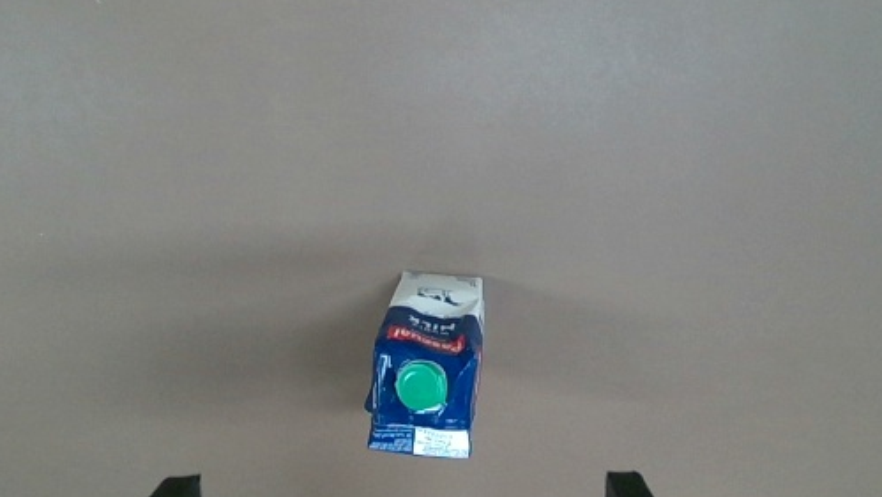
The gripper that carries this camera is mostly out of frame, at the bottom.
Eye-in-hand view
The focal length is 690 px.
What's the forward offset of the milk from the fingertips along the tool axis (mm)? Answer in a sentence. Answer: The approach-axis offset between the TCP and the milk is 272 mm.
